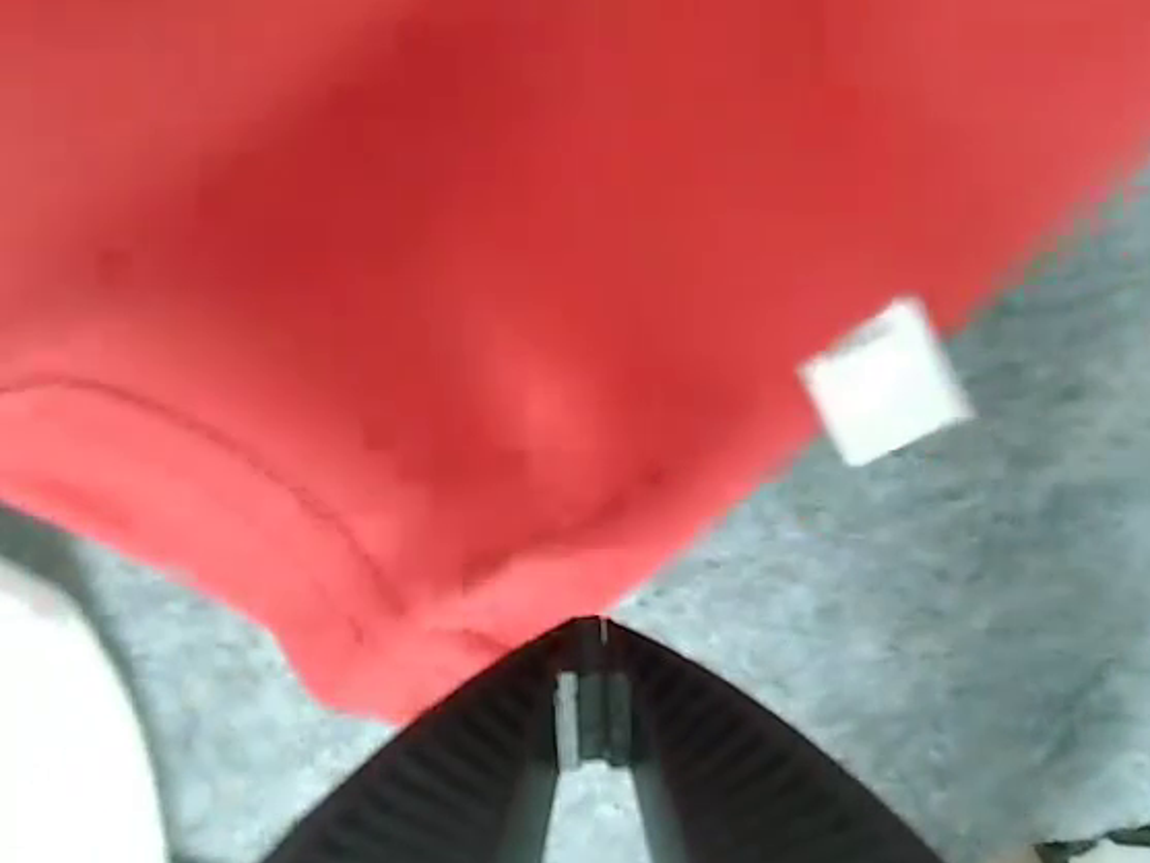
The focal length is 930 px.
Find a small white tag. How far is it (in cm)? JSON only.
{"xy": [886, 382], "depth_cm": 13.7}
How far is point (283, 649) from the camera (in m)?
0.15
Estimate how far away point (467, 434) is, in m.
0.13
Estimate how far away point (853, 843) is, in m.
0.09
